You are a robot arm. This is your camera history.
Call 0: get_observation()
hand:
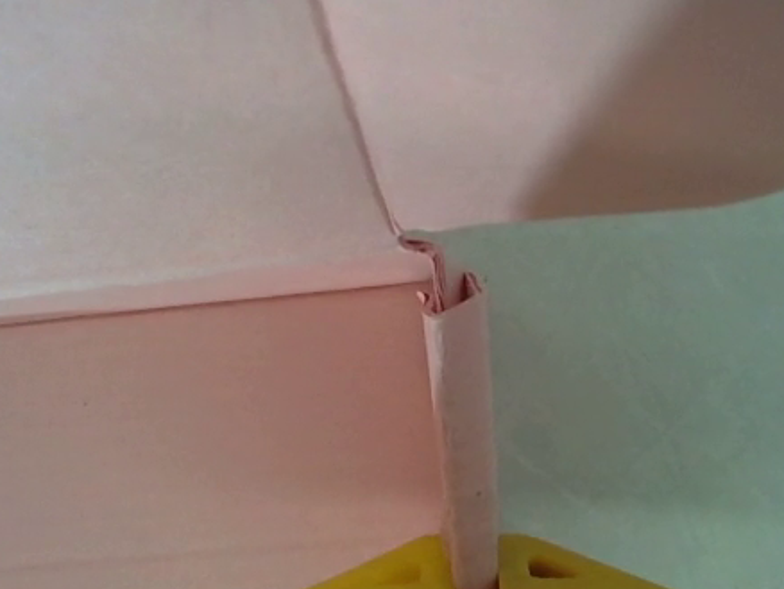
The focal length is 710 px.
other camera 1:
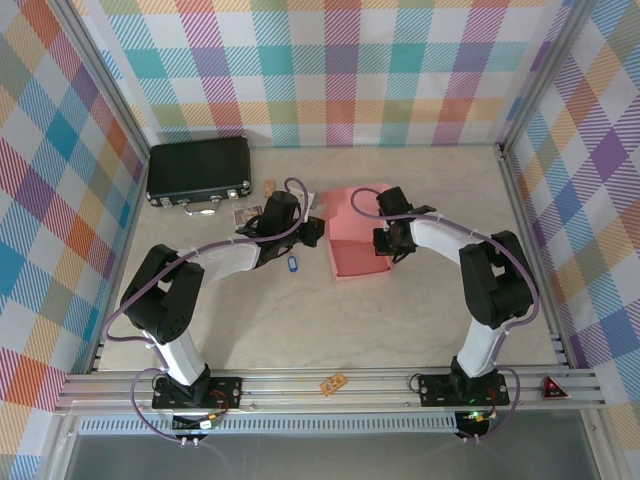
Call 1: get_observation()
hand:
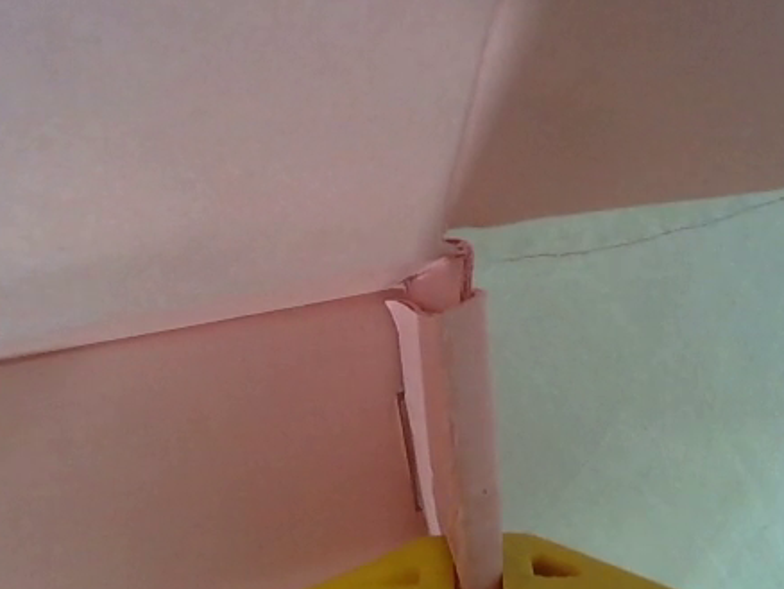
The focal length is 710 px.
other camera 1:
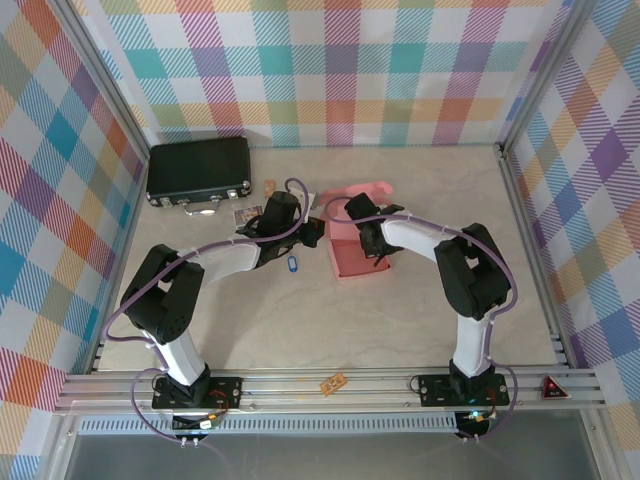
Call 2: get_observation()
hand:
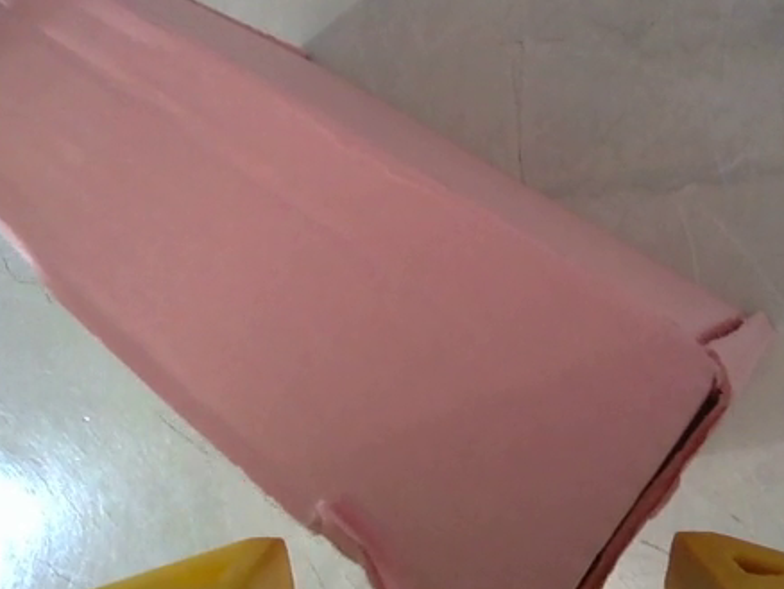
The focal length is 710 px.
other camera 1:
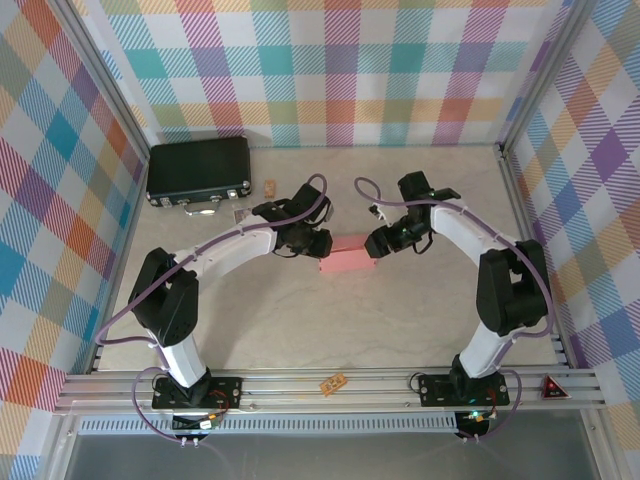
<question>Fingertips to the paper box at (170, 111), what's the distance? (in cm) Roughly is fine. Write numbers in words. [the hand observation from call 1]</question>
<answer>Eight centimetres</answer>
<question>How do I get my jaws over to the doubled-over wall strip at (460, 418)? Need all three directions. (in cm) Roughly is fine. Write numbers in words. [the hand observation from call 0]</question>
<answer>Left zero centimetres, then up three centimetres, then back zero centimetres</answer>
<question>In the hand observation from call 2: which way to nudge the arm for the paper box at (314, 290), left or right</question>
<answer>Left</answer>
